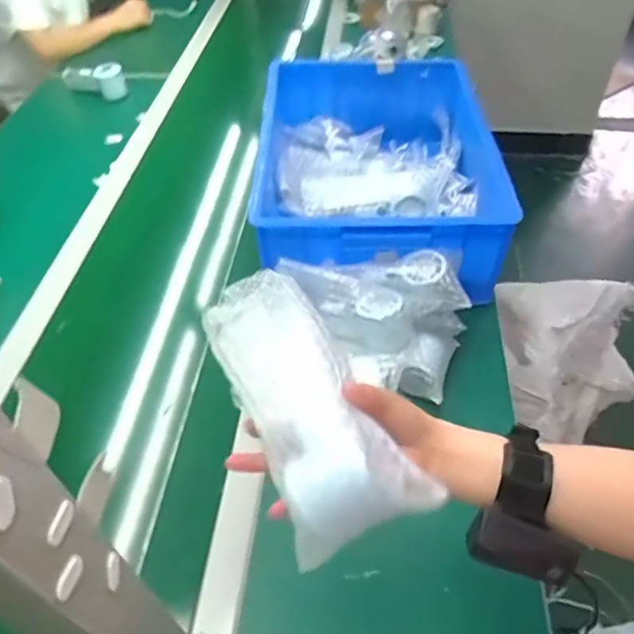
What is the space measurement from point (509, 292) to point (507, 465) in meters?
0.96

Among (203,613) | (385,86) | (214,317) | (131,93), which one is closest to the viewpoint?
(214,317)

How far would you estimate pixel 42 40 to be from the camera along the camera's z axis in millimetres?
1391

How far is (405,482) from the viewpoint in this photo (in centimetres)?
33.6

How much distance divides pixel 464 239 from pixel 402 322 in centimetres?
15.1

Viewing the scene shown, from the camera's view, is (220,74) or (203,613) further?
(220,74)

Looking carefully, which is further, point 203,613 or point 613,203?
point 613,203

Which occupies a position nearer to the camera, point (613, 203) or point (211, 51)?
point (211, 51)

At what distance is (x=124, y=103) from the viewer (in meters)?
1.29

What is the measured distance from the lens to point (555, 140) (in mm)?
2370

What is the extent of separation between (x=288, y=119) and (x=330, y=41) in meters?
0.38

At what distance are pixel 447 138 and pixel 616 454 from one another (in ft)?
2.41

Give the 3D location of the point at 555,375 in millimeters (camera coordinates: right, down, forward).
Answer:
(466, 114, 1074)

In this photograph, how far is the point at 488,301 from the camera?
765mm

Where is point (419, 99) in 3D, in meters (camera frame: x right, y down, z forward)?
(0.188, -0.396, 1.000)

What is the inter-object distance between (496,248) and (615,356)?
2.108ft

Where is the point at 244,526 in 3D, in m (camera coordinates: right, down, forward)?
(-0.074, 0.215, 0.586)

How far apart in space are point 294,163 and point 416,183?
0.19 metres

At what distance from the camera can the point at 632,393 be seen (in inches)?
46.25

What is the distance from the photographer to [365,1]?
1.44 metres

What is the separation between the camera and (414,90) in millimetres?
992

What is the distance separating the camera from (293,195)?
33.81 inches

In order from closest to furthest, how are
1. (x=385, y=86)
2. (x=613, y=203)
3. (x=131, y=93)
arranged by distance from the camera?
(x=385, y=86) < (x=131, y=93) < (x=613, y=203)
